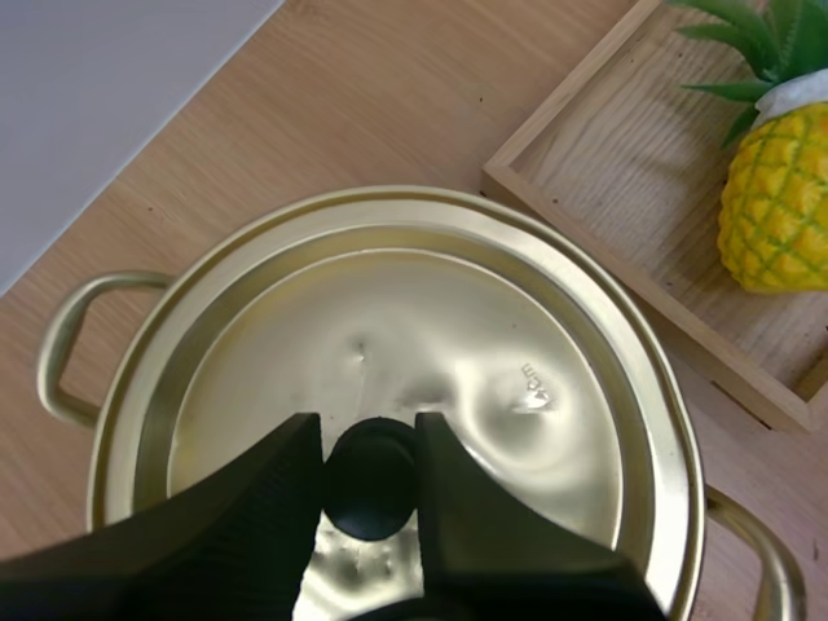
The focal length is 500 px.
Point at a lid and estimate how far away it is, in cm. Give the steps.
Position in the image: (395, 303)
Edges: (136, 338), (687, 419)
Span in the image = √((687 − 136)² + (419 − 338)²) = 557 px
Real span ≈ 16.8 cm
Depth = focal length × real span / span in the image = 500 × 16.8 / 557 = 15.1 cm
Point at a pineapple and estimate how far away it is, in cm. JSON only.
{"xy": [774, 197], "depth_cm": 16.6}
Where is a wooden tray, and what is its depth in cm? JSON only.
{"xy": [619, 161], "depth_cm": 22.3}
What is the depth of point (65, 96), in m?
0.267
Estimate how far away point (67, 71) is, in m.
0.269
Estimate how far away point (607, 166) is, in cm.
22.3
